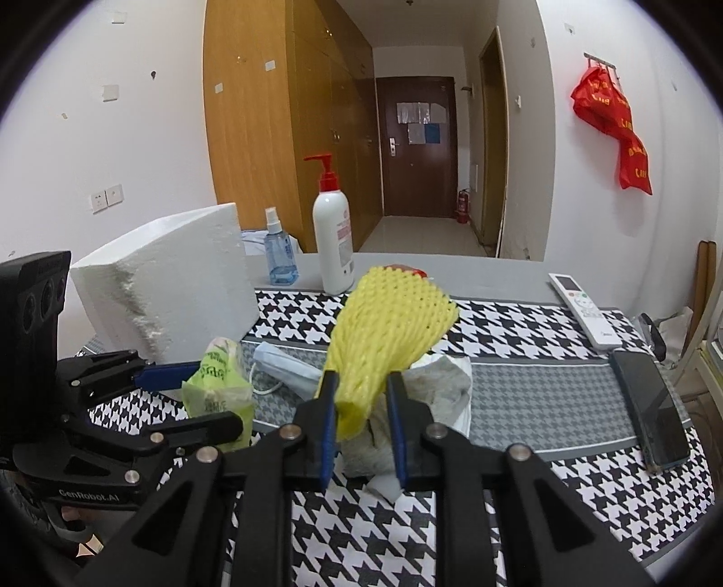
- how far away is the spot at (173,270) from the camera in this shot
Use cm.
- 20.8 centimetres
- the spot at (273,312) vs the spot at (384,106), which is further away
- the spot at (384,106)
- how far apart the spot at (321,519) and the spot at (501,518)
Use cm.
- 14.0 centimetres
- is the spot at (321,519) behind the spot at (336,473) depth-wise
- no
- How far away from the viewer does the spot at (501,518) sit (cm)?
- 5.3 centimetres
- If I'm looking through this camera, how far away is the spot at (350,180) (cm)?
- 221.9 centimetres
